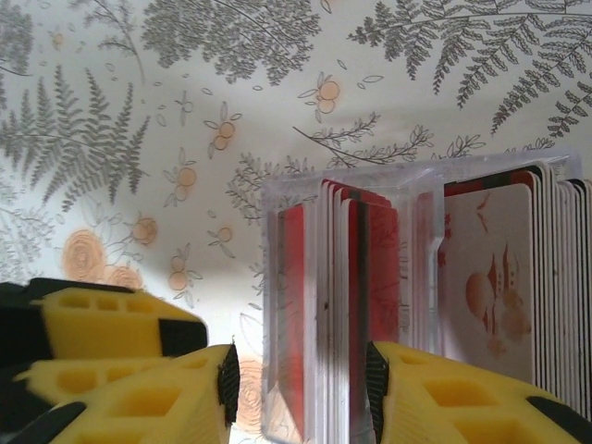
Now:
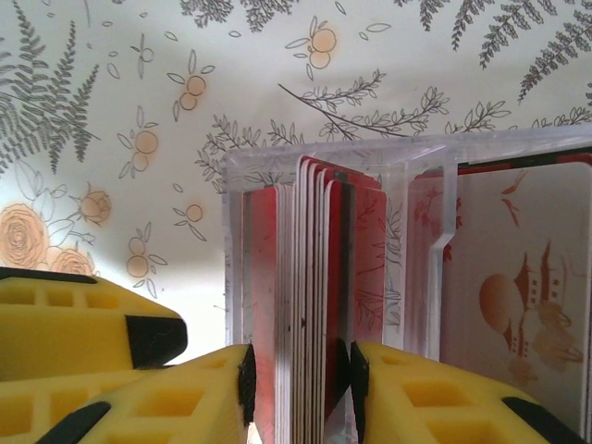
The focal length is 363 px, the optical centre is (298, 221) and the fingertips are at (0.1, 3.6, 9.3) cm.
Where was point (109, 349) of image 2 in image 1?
[145, 342]
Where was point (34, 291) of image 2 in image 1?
[88, 299]
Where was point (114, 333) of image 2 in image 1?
[149, 331]
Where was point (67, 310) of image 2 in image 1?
[113, 313]
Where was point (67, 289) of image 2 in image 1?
[113, 298]
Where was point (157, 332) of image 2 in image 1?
[183, 332]
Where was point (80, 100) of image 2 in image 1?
[134, 144]
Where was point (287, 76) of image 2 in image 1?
[300, 120]
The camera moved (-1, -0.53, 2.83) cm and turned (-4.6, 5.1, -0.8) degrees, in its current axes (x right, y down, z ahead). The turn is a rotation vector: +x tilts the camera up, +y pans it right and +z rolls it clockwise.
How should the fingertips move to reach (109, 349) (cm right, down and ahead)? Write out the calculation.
In image 1: (145, 342)
Lens distortion: small
With the camera's turn undone = (145, 342) rotated by (4.6, -5.1, 0.8) degrees = (108, 312)
Parallax in y = 312 - 349 = -37 px
Pixels from centre = 312 - 221 = 91 px
Depth = (focal length · move down - pixels from centre · move ahead) / parallax = (363 · (-0.53) - 91 · 2.83) / (-37) = (-192.39 - 257.53) / (-37) = -449.92 / (-37) = 12.2 cm
Right of the camera = (x - centre x) · depth / focal length = (109 - 298) · 12.2 / 363 = -6.4 cm
Down from the camera = (y - centre y) · depth / focal length = (349 - 221) · 12.2 / 363 = 4.3 cm
Offset = (right, down, depth) - fingertips = (-6.4, 4.3, 12.2) - (0.1, 3.6, 9.3) = (-6.5, 0.7, 2.9) cm
Would closing now pinch that exact spot? no
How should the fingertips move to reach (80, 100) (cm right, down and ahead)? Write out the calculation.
In image 1: (134, 144)
Lens distortion: small, but there's too little parallax to triangulate reliably
Depth by eye ≈ 18.5 cm
Right of the camera ≈ -11.3 cm
Down from the camera ≈ -6.3 cm
Offset = (right, down, depth) - fingertips = (-11.3, -6.3, 18.5) - (0.1, 3.6, 9.3) = (-11.4, -9.9, 9.2) cm
Would closing now pinch that exact spot? no
